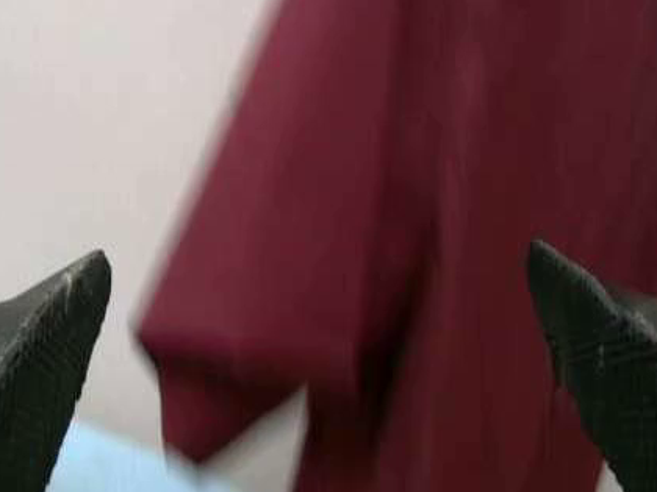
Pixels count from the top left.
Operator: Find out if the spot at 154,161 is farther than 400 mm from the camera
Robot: Yes.
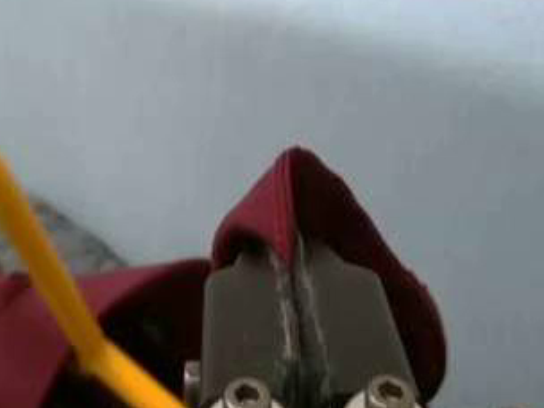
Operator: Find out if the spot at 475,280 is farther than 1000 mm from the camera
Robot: No.
